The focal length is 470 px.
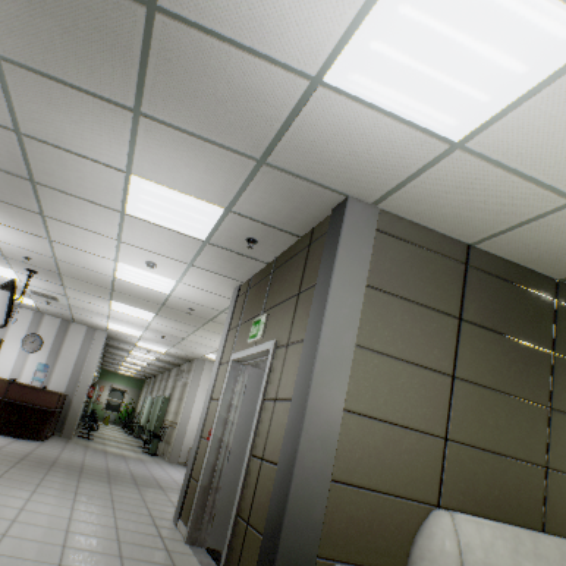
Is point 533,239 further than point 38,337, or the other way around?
point 38,337

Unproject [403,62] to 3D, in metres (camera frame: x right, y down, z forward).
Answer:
(0.63, -1.16, 2.58)

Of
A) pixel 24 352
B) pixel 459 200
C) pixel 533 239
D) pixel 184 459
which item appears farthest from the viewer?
pixel 184 459

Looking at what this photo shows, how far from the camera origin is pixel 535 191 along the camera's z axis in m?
3.40

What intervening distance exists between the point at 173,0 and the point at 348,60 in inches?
38.7

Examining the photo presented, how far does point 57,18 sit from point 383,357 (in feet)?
10.4

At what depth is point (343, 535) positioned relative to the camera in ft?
10.7

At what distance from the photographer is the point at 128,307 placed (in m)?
9.97

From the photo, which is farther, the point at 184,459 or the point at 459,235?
the point at 184,459

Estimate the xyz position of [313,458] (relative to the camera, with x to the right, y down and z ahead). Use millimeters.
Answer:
(198, 1233, 3283)

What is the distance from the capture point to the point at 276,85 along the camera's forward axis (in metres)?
2.92

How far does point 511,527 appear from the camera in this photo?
12.0 ft

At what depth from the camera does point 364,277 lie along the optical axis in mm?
3790

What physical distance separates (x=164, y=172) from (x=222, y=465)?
11.0ft

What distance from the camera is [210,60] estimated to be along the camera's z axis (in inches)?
111

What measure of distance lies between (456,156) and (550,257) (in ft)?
5.34

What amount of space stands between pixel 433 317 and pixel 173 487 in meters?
7.14

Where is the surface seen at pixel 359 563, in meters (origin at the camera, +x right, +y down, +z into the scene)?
(0.52, 1.96, 3.26)

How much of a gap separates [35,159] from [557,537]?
5.63 metres

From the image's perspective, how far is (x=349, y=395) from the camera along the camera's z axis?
354 cm

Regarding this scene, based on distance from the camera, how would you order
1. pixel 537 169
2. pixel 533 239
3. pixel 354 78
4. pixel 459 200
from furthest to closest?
pixel 533 239
pixel 459 200
pixel 537 169
pixel 354 78

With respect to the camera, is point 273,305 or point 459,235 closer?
point 459,235

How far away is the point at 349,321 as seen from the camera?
3.65 m
